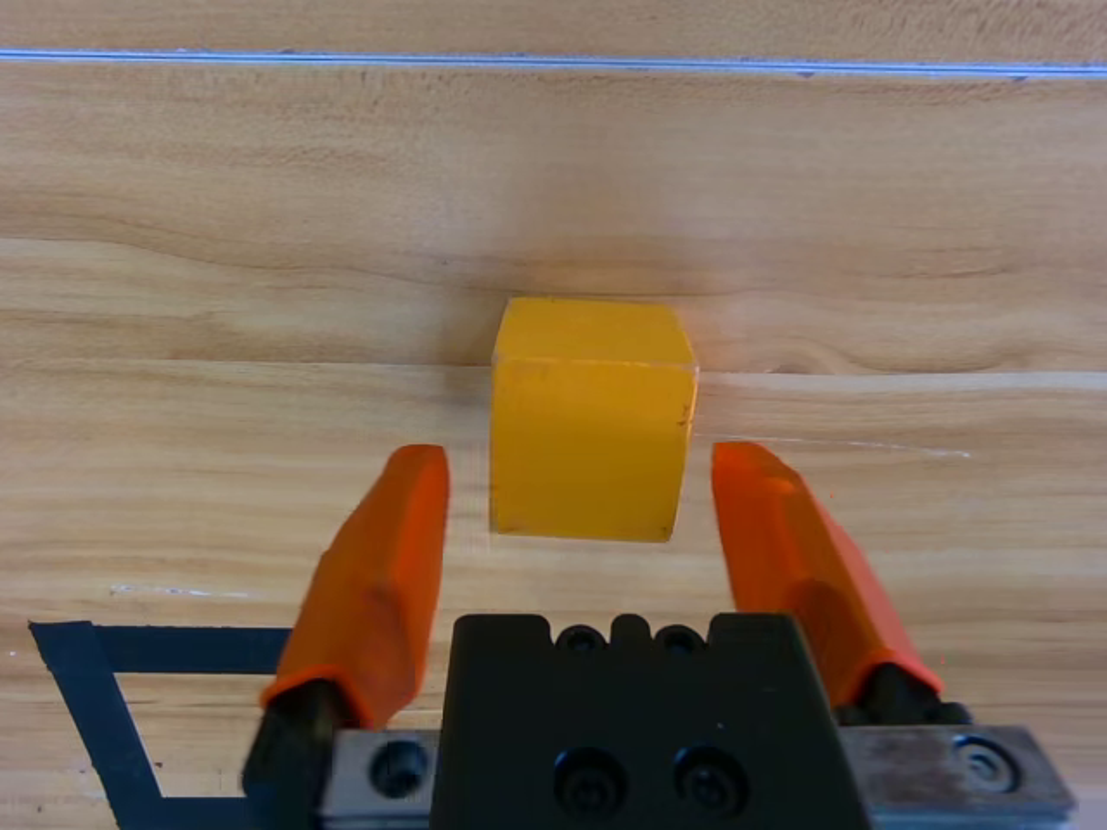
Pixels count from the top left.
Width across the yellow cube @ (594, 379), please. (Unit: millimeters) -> 37 mm
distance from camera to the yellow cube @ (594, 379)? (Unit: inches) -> 4.9 in
